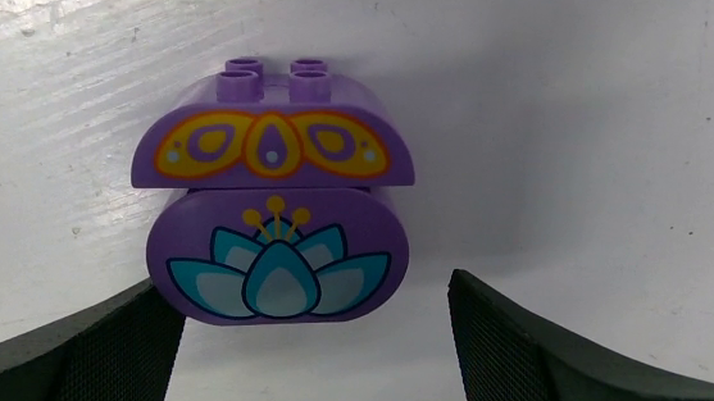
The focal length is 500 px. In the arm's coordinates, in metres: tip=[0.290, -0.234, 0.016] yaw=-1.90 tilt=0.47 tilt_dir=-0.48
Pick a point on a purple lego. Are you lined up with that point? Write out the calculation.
Purple lego: pixel (272, 214)
Spot straight below the gripper: (316, 276)
Offset right in the image ≈ -0.010 m
Offset up in the image ≈ 0.032 m
Image right, in the arm's axes = (cos(yaw), sin(yaw)) = (cos(-1.90), sin(-1.90)) = (-0.323, -0.946)
Image up, in the arm's axes = (-sin(yaw), cos(yaw)) = (0.946, -0.323)
Move = offset right * image right + offset up * image up = -0.010 * (-0.323, -0.946) + 0.032 * (0.946, -0.323) = (0.034, -0.001) m
Target = tip + move = (0.290, -0.234) + (0.034, -0.001) = (0.324, -0.235) m
Distance to move = sqrt(0.034^2 + (-0.001)^2) = 0.034 m
Lined up (within 0.02 m)? 0.034 >= 0.02, so no
